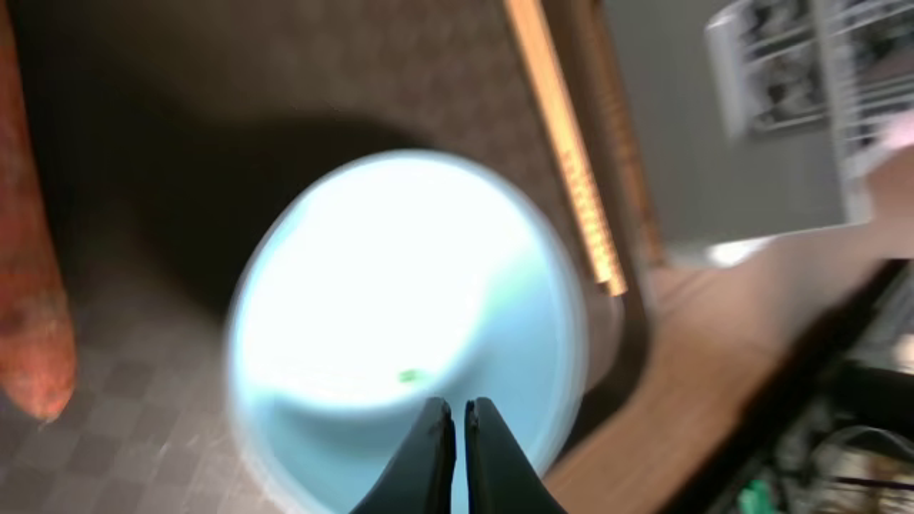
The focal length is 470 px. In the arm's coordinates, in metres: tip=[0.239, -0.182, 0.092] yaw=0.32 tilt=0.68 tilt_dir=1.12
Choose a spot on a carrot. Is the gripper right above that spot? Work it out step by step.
Carrot: at (36, 327)
Going straight down, the gripper lands at: (338, 347)
Gap right in the image ≈ -0.087 m
Gap up in the image ≈ 0.013 m
Image right, in the arm's axes = (cos(yaw), sin(yaw)) = (cos(0.32), sin(0.32)) = (0.949, 0.315)
Image up, in the arm's axes = (-sin(yaw), cos(yaw)) = (-0.315, 0.949)
Move = gap right * image right + gap up * image up = -0.087 * (0.949, 0.315) + 0.013 * (-0.315, 0.949) = (-0.087, -0.015) m
Target = tip + move = (0.239, -0.182) + (-0.087, -0.015) = (0.152, -0.197) m
Distance to move = sqrt((-0.087)^2 + (-0.015)^2) = 0.088 m
Lined up (within 0.02 m)? 0.088 >= 0.02, so no
